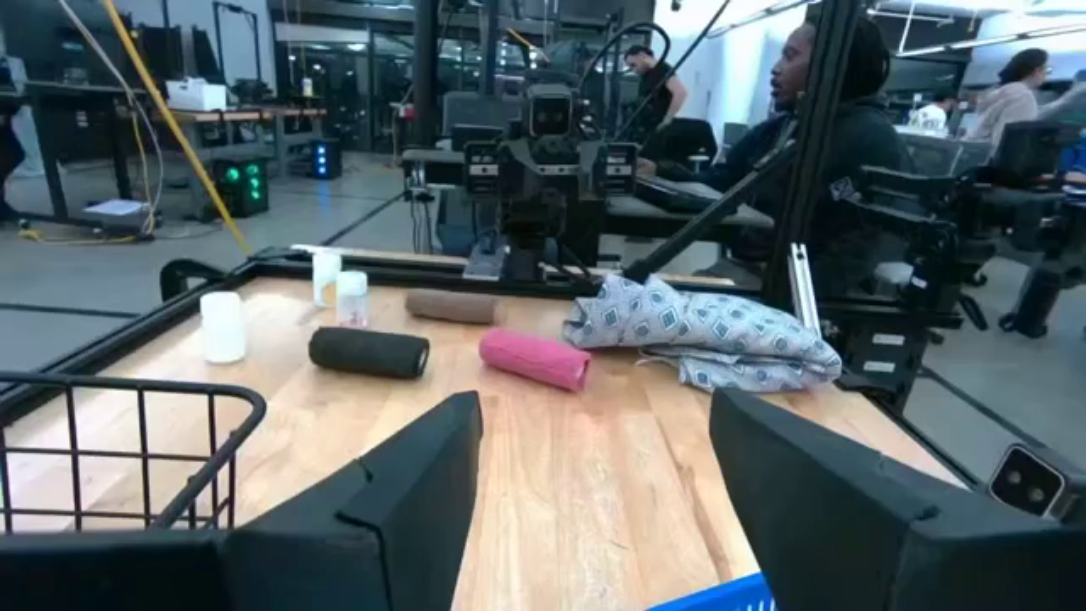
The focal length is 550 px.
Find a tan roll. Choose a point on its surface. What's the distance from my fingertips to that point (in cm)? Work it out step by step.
Where the fingertips would meet: pixel (598, 407), depth ≈ 11.0 cm
Tan roll: pixel (431, 304), depth ≈ 64.9 cm
Ahead = object depth - fingertip depth = 64.9 - 11.0 = 53.9 cm
Right of the fingertips ≈ -14.7 cm
Down from the fingertips ≈ -2.7 cm
Distance = √(ahead² + right² + down²) = √(53.9² + (-14.7)² + (-2.7)²) = 55.9 cm
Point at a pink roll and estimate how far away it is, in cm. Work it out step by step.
Pixel: (518, 353)
Edges: (480, 340), (586, 373)
Size in pixels = √((586 - 480)² + (373 - 340)²) = 111 px
Physical size ≈ 10.8 cm
Distance = focal length · physical size / size in pixels = 550 · 10.8 / 111 = 53.5 cm
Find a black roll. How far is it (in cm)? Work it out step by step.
Pixel: (357, 350)
Edges: (309, 345), (427, 359)
Size in pixels = √((427 - 309)² + (359 - 345)²) = 119 px
Physical size ≈ 10.9 cm
Distance = focal length · physical size / size in pixels = 550 · 10.9 / 119 = 50.4 cm
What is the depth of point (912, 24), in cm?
425.8
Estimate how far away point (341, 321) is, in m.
0.610
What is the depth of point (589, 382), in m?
0.532
